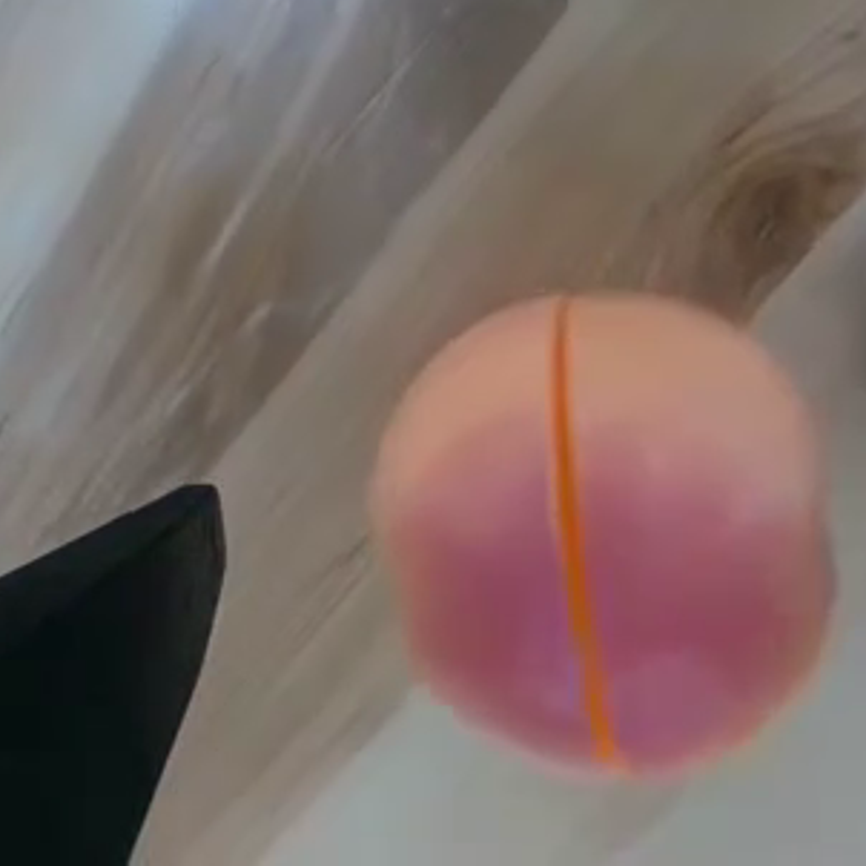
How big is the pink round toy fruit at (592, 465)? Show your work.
True size ~ 4.7 cm
Edge pixels: (572, 298), (630, 768)
Apparent size = sqrt((630 - 572)**2 + (768 - 298)**2) = 474 px
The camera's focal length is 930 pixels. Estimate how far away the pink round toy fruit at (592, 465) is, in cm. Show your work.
Distance = focal length * true size / apparent size = 930 * 4.7 / 474 = 9.2 cm
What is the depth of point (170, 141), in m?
0.12
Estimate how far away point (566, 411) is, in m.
0.09
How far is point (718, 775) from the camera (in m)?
0.14
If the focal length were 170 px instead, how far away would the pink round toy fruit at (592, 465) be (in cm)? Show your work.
Distance = focal length * true size / apparent size = 170 * 4.7 / 474 = 1.7 cm
